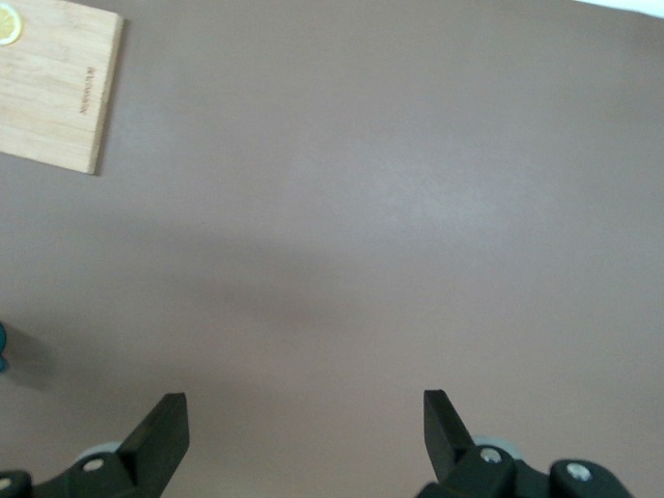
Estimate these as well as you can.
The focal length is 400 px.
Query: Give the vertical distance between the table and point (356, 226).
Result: 0.0 centimetres
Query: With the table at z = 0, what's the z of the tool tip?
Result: 44.1 centimetres
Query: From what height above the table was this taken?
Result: 59.8 centimetres
